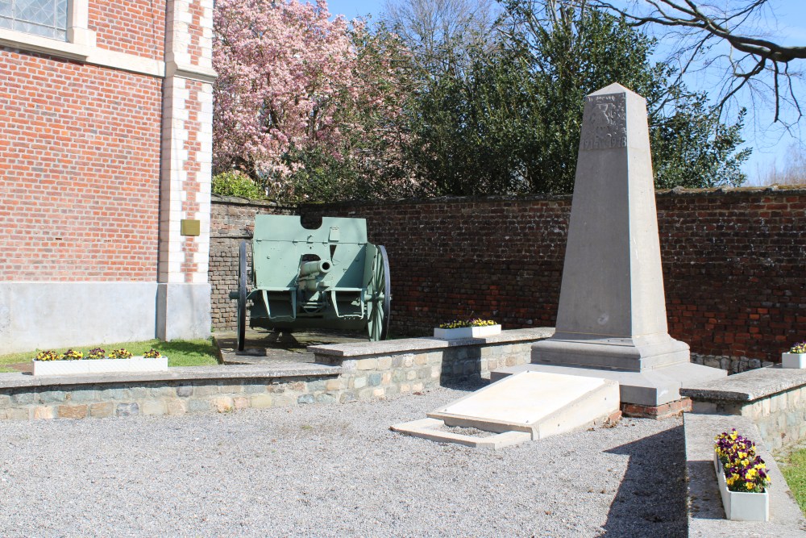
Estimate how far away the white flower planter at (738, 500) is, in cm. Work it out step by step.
Opposite edges: (716, 454), (731, 520)
Actual size ≈ 27.7 cm
Size in pixels = √((731 − 716)² + (520 − 454)²) = 68 px
Focal length ≈ 770 px
Depth = focal length × actual size / size in pixels = 770 × 27.7 / 68 = 313.7 cm
